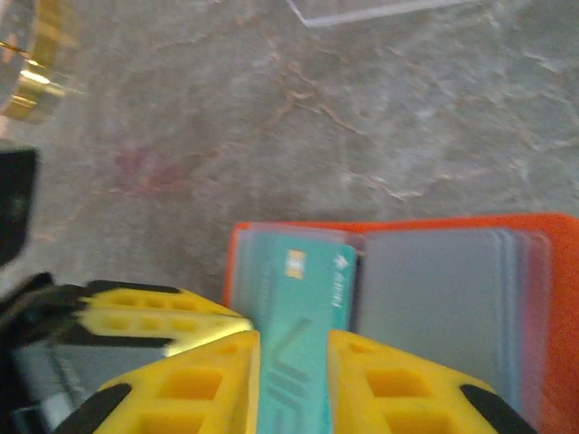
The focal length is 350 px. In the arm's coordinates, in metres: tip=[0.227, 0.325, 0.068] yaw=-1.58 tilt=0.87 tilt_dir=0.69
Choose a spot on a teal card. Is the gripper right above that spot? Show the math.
Teal card: pixel (303, 298)
Spot straight below the gripper: (360, 329)
Offset right in the picture ≈ -0.024 m
Offset up in the picture ≈ 0.010 m
Picture right, in the arm's axes = (cos(yaw), sin(yaw)) = (cos(-1.58), sin(-1.58)) = (-0.009, -1.000)
Picture up, in the arm's axes = (-sin(yaw), cos(yaw)) = (1.000, -0.009)
Move = offset right × picture right + offset up × picture up = -0.024 × (-0.009, -1.000) + 0.010 × (1.000, -0.009) = (0.010, 0.024) m
New position = tip + move = (0.227, 0.325) + (0.010, 0.024) = (0.237, 0.349) m
Distance to move = √(0.010² + 0.024²) = 0.026 m
Lined up (within 0.02 m)? 0.026 ≥ 0.02, so no
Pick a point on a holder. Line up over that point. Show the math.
Holder: pixel (561, 271)
Spot straight below the gripper: (360, 329)
Offset right in the picture ≈ 0.059 m
Offset up in the picture ≈ 0.020 m
Picture right, in the arm's axes = (cos(yaw), sin(yaw)) = (cos(-1.58), sin(-1.58)) = (-0.009, -1.000)
Picture up, in the arm's axes = (-sin(yaw), cos(yaw)) = (1.000, -0.009)
Move = offset right × picture right + offset up × picture up = 0.059 × (-0.009, -1.000) + 0.020 × (1.000, -0.009) = (0.019, -0.059) m
New position = tip + move = (0.227, 0.325) + (0.019, -0.059) = (0.246, 0.266) m
Distance to move = √(0.019² + (-0.059)²) = 0.062 m
Already lined up (within 0.02 m)? 0.062 ≥ 0.02, so no
